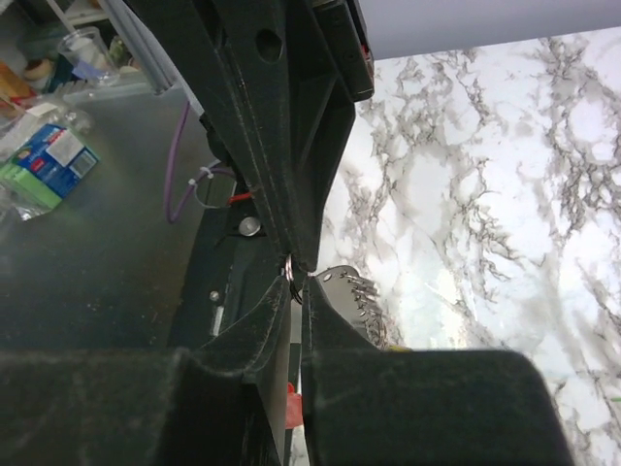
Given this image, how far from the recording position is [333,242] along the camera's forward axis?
0.470m

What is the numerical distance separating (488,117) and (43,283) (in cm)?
66.7

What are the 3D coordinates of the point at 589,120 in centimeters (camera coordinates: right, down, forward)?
(35.7, -14.8, 48.7)

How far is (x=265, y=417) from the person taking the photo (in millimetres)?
55

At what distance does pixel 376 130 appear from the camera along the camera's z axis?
0.560 m

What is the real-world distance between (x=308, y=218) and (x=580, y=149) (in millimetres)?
472

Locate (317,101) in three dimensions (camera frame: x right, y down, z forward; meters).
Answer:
(0.002, -0.054, 0.153)

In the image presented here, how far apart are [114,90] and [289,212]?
2.658 feet

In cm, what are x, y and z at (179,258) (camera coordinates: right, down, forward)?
(-17.8, 3.1, 50.5)

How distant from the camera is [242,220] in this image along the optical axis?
20.09 inches

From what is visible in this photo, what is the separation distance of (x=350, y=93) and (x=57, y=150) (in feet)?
1.980

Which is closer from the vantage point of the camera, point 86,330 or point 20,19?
point 86,330

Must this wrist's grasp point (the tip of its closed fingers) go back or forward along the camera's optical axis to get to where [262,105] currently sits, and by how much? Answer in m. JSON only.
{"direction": "back", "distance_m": 0.024}

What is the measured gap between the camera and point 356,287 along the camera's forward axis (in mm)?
418

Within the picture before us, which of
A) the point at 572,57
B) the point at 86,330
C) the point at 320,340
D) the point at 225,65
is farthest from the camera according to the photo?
the point at 572,57

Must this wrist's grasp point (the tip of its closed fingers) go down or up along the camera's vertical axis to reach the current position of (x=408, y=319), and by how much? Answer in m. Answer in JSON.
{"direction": "down", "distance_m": 0.069}

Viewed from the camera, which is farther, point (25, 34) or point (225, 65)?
point (25, 34)

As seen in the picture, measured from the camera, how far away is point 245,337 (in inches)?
3.41

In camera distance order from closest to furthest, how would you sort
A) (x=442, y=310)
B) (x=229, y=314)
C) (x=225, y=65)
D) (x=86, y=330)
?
(x=225, y=65) < (x=442, y=310) < (x=229, y=314) < (x=86, y=330)

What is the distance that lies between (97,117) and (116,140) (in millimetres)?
105

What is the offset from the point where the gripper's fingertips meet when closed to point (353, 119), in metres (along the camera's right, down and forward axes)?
(0.025, -0.072, 0.024)

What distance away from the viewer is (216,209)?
0.537m

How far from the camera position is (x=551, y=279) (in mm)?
388

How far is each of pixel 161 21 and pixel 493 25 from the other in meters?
0.667

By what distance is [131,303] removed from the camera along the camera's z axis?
482mm

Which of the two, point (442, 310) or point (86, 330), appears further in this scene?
point (86, 330)

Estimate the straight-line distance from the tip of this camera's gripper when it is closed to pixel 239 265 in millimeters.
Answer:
341
